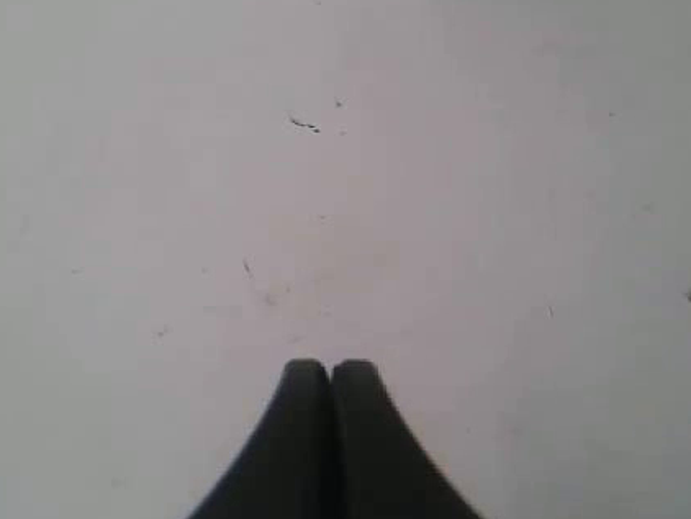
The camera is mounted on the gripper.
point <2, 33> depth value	36.9 cm
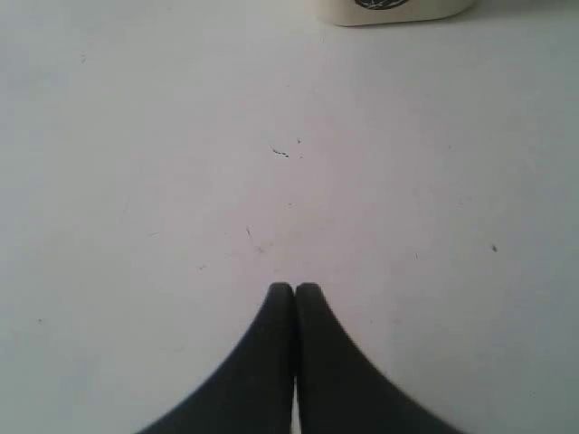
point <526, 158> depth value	27.7 cm
